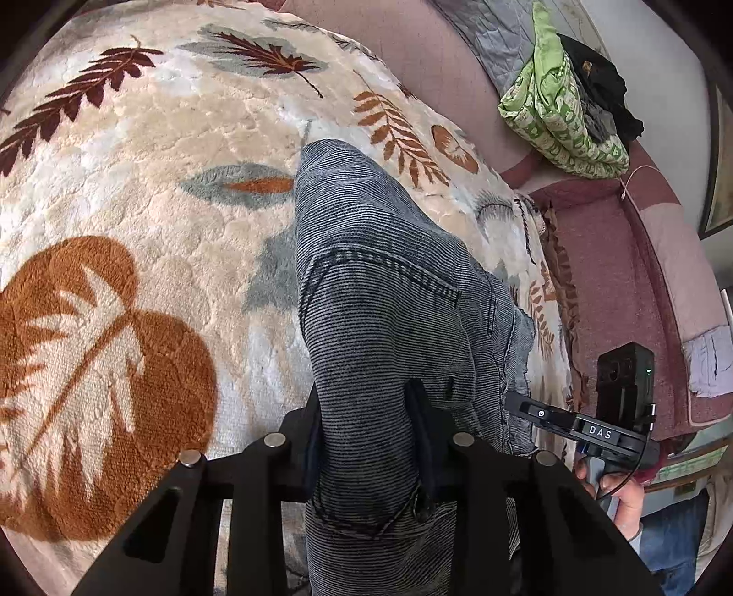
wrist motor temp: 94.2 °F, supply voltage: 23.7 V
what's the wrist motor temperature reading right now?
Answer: 94.2 °F
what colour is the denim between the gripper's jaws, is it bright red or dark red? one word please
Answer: grey
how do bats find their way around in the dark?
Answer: many bats use echolocation, making high-pitched calls and listening for the echoes.
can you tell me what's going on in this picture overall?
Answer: a folded grey denim garment is lying on a fleecy cream blanket with a leaf pattern, with black gripper jaws right over it. on the right there's a pinkish sofa with some cloth piled on it, and a hand holding another gripper device marked das.
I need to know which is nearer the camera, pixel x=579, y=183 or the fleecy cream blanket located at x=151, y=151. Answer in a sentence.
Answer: For pixel x=579, y=183 versus the fleecy cream blanket located at x=151, y=151, closer to the camera is the fleecy cream blanket located at x=151, y=151.
